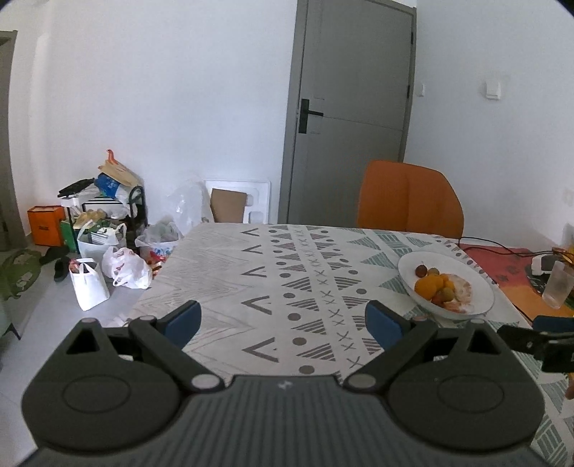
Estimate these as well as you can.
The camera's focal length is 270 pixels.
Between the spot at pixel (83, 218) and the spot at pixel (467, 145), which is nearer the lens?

the spot at pixel (467, 145)

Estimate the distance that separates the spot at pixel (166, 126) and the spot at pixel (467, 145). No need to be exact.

1.9 metres

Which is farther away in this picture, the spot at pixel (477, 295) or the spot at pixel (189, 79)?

the spot at pixel (189, 79)

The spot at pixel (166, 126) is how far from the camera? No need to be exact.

1.6 metres

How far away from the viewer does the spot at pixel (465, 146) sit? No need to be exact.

1.1 metres

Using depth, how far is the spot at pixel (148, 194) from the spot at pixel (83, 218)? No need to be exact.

0.6 metres

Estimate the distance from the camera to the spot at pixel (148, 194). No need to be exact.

1.8 metres

